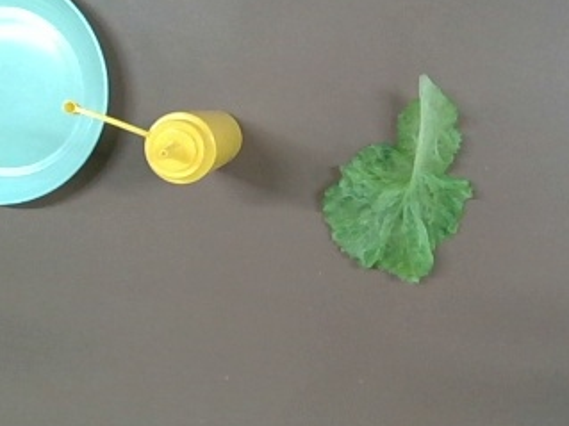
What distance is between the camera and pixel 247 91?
23.40 inches

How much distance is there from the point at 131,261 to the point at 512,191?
34.2 centimetres

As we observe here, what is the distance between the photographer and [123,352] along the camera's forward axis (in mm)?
640

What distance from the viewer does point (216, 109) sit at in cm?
59.9

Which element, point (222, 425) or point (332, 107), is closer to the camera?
point (332, 107)

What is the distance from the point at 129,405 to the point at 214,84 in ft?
0.997

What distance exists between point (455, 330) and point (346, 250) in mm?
122

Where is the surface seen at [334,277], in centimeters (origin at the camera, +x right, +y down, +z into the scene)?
(4.5, 5.7, 61.2)

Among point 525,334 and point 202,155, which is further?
point 525,334

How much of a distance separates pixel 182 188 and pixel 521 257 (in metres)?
0.303

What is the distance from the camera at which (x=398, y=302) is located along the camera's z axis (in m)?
0.610

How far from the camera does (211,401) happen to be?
64.0cm

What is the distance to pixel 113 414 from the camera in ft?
2.135

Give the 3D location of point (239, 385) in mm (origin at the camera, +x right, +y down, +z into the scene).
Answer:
(-40, 158, 635)

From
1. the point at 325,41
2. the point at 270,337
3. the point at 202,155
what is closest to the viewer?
the point at 202,155

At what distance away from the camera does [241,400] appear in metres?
0.637

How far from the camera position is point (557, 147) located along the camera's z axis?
57.6 cm

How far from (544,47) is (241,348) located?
0.373m

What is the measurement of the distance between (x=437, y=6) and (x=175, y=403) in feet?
1.388

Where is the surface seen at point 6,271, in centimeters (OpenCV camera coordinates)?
(-25.0, 5.3, 63.9)

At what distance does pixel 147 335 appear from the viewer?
0.636m

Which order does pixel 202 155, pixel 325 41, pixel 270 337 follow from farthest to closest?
pixel 270 337 → pixel 325 41 → pixel 202 155
